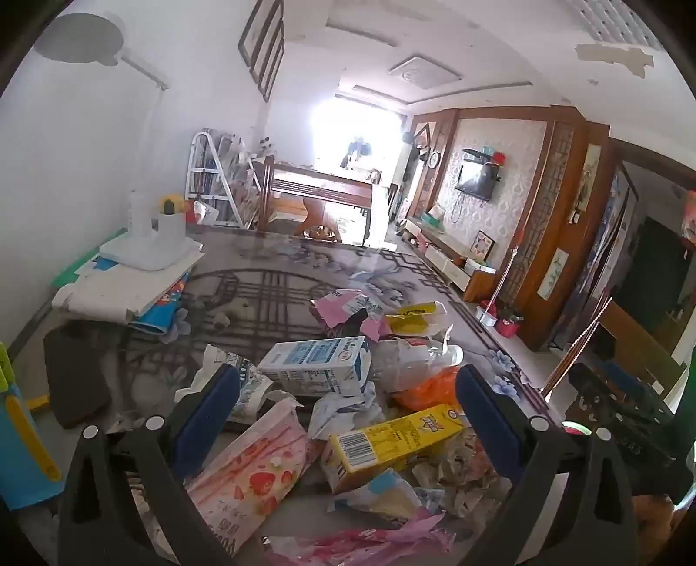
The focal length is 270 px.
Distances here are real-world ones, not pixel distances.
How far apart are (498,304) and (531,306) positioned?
352 mm

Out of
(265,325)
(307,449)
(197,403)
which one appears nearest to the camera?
(197,403)

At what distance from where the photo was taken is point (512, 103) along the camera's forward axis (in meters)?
2.144

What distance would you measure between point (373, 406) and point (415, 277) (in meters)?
0.515

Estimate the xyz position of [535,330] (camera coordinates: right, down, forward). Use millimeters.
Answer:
(1756, 344, 2040)

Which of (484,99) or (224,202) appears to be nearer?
(224,202)

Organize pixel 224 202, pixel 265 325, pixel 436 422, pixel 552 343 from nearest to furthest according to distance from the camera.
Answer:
pixel 436 422, pixel 265 325, pixel 224 202, pixel 552 343

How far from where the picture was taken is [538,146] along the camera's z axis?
6.444ft

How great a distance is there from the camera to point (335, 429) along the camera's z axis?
204 mm

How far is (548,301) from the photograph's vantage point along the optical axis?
6.365 feet

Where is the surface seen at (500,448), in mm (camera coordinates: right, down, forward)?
(48, 49, 65)

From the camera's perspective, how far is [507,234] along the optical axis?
2487 millimetres

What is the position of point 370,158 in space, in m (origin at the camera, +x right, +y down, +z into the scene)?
(0.450, -2.645, 4.768)

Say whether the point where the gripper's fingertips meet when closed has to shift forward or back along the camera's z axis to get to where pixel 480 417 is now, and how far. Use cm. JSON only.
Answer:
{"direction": "back", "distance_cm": 5.0}

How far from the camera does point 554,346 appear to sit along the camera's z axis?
6.978 feet

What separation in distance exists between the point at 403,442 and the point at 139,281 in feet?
1.382

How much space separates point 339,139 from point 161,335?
509.6cm

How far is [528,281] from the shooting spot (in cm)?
212.8

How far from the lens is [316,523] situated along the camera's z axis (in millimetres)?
160

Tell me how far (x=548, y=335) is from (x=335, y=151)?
4540mm

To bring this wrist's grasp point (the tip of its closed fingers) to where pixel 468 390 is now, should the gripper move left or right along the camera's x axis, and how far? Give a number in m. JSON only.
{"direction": "right", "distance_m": 0.047}

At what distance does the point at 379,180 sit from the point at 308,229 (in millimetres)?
4729

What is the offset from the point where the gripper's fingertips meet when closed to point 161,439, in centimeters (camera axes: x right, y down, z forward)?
(-5.2, 0.6, -7.8)

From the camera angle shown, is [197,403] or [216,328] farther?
[216,328]

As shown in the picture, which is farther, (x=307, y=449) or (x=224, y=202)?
(x=224, y=202)

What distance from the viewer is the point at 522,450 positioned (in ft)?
0.179

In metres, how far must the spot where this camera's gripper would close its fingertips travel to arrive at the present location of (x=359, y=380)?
0.111
